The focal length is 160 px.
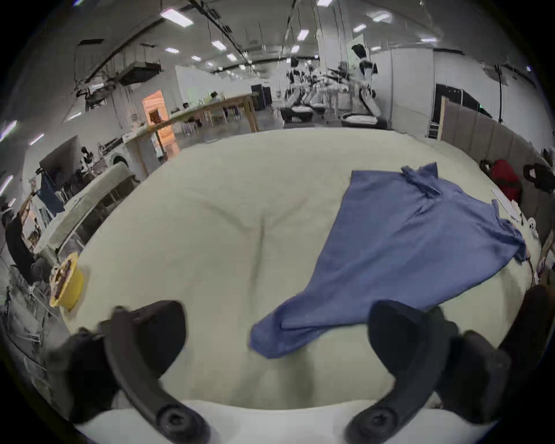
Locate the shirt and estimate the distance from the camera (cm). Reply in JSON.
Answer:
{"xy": [405, 240], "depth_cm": 21.1}

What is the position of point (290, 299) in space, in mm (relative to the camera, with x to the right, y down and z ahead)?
(15, 90, 180)

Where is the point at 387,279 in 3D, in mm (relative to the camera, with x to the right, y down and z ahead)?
(144, 75, 177)

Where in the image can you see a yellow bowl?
(68, 282)

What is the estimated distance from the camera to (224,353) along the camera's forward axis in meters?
0.142

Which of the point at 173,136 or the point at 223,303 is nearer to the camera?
the point at 223,303

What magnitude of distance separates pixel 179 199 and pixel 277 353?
0.444 m

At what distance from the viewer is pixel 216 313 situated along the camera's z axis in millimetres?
181

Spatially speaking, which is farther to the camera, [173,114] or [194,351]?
[173,114]

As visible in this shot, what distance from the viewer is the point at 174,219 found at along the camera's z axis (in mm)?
345

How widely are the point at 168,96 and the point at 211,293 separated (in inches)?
295.04

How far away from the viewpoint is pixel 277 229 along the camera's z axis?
272 millimetres

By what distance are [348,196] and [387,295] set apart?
20.8cm

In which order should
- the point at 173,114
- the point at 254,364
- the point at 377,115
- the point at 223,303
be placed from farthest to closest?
the point at 377,115 > the point at 173,114 > the point at 223,303 > the point at 254,364

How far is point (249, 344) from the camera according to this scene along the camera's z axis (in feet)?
0.492

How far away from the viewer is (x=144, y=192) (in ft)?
1.759

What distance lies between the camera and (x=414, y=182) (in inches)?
12.32

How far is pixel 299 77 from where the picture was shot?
2.473 m

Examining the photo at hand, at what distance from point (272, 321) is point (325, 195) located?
0.846 feet
